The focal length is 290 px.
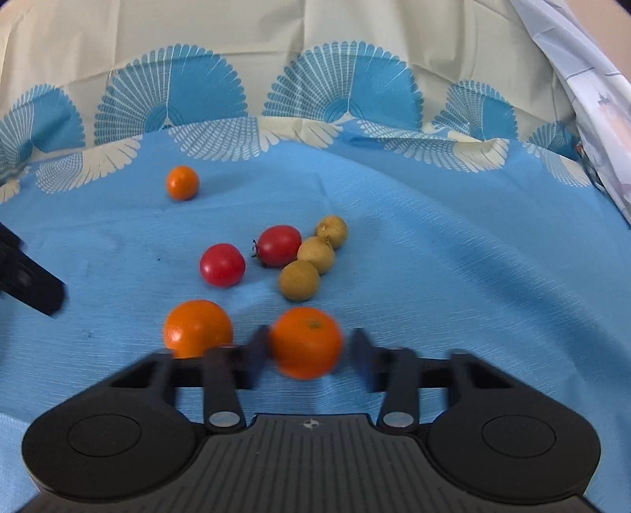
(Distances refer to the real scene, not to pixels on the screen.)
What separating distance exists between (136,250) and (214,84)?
31.3cm

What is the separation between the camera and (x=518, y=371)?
5.46 inches

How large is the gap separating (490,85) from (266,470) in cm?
66.1

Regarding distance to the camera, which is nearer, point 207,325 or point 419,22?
point 207,325

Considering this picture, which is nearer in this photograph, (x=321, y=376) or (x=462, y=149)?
(x=321, y=376)

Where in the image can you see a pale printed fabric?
(599, 98)

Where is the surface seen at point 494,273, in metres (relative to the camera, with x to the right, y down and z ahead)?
(0.128, 0.006, 0.180)

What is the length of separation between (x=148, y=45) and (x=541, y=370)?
607 millimetres

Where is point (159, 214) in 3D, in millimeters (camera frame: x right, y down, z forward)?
(-146, -48, 252)

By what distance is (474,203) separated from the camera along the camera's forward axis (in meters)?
0.29

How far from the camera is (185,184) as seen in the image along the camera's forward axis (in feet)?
0.85

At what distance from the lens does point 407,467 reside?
43mm

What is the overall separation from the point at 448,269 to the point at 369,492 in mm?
194

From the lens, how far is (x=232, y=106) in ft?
1.32

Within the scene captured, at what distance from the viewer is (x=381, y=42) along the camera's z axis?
0.36 metres

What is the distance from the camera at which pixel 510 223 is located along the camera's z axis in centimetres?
26.6

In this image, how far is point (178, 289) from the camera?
18.7 centimetres

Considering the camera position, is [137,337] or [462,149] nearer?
[137,337]
